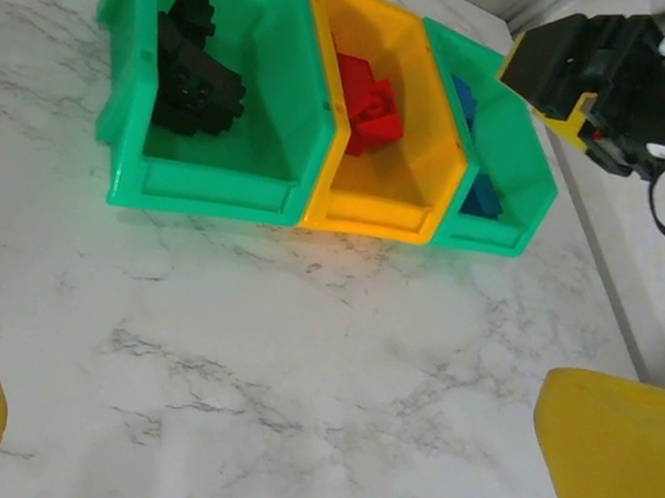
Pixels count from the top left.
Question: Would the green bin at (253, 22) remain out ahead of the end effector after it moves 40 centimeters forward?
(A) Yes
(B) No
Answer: B

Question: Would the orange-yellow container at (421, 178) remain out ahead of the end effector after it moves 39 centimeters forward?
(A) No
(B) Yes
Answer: A

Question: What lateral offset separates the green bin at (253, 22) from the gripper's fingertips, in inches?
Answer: 0.6 inches left

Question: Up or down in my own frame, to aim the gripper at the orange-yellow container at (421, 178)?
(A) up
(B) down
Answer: B

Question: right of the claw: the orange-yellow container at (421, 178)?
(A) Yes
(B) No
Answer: A

